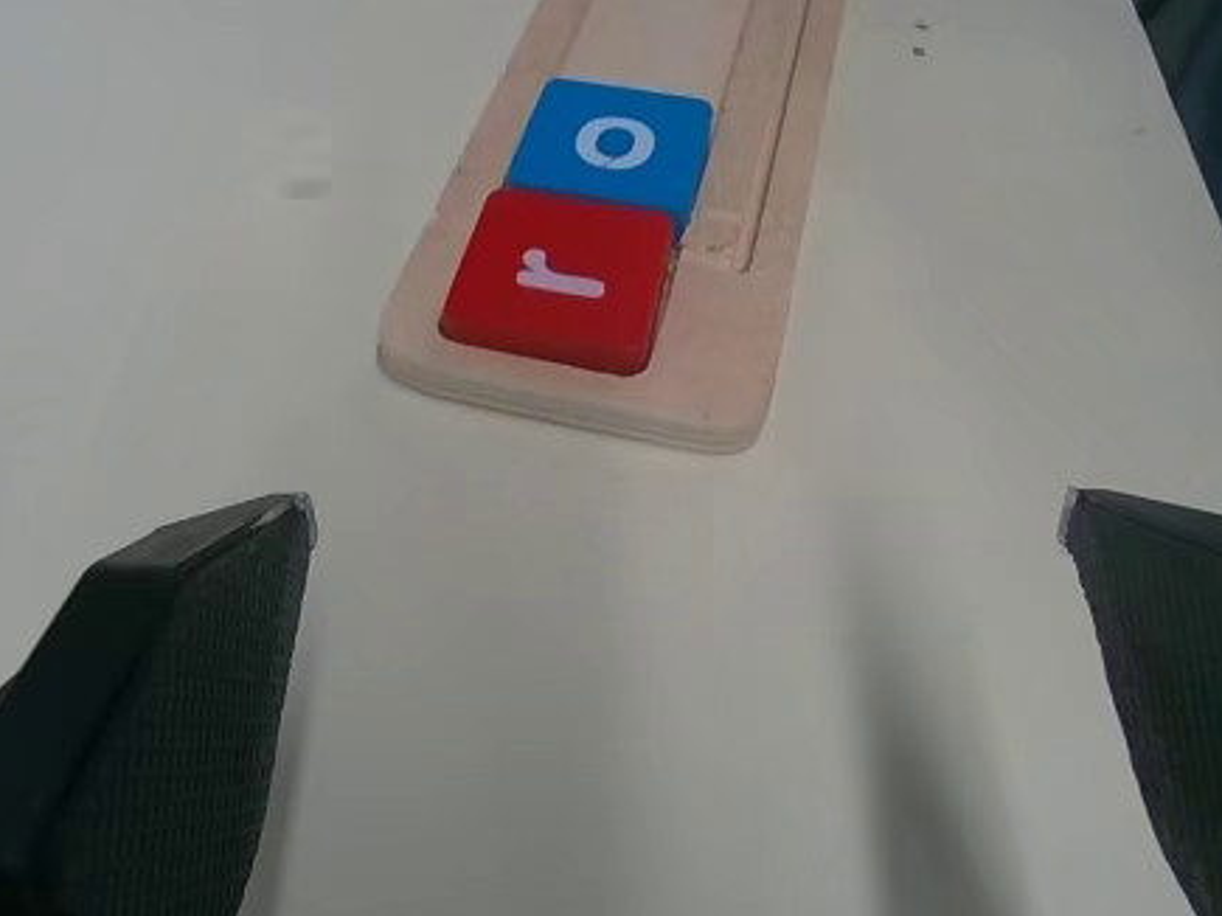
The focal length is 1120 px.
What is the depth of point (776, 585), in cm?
15.5
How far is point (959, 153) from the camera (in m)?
0.216
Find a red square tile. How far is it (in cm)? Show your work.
Position in the image: (560, 276)
Endpoints: (465, 257), (661, 298)
Apparent span = sqrt((661 - 465)^2 + (298 - 257)^2) = 200 px
Real span ≈ 3.1 cm
Depth = focal length * real span / apparent span = 1120 * 3.1 / 200 = 17.4 cm
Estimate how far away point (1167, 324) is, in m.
0.191
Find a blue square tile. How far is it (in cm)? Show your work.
Position in the image: (605, 141)
Endpoints: (528, 122), (702, 167)
Apparent span = sqrt((702 - 528)^2 + (167 - 122)^2) = 180 px
Real span ≈ 3.1 cm
Depth = focal length * real span / apparent span = 1120 * 3.1 / 180 = 19.3 cm
